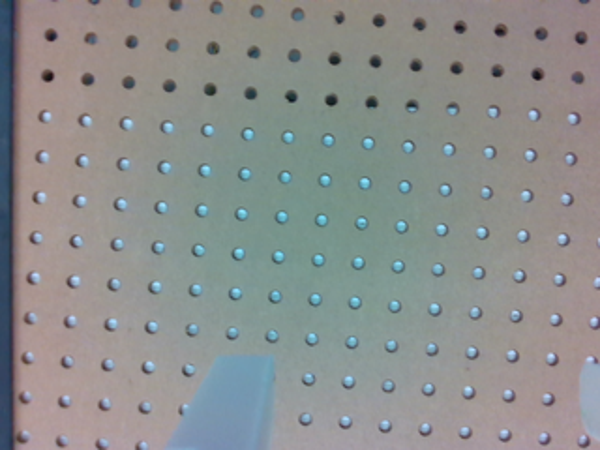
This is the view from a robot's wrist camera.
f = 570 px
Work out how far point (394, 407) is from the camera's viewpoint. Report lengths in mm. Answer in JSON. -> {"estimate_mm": 367}
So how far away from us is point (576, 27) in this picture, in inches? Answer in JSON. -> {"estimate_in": 14.3}
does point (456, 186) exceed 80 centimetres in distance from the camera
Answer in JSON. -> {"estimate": false}
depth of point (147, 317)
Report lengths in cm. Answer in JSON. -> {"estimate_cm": 36.6}
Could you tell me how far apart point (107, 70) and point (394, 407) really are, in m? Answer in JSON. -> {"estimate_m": 0.280}
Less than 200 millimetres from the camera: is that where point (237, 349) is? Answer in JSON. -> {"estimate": false}
